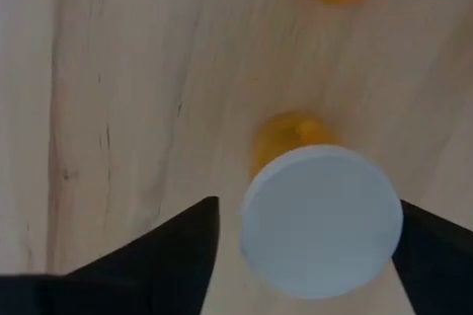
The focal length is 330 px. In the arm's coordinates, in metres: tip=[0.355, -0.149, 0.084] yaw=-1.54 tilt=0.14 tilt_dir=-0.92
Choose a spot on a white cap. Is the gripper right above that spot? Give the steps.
White cap: pixel (322, 213)
Where the gripper would land: (307, 214)
Gap right in the picture ≈ -0.001 m
Gap up in the picture ≈ 0.010 m
Picture right, in the arm's axes = (cos(yaw), sin(yaw)) = (cos(-1.54), sin(-1.54)) = (0.031, -1.000)
Picture up, in the arm's axes = (-sin(yaw), cos(yaw)) = (1.000, 0.031)
Move = gap right × picture right + gap up × picture up = -0.001 × (0.031, -1.000) + 0.010 × (1.000, 0.031) = (0.010, 0.001) m
Goal = tip + move = (0.355, -0.149) + (0.010, 0.001) = (0.365, -0.148) m
Distance to move = √(0.010² + 0.001²) = 0.010 m
Lined up (within 0.02 m)? 0.010 < 0.02, so yes
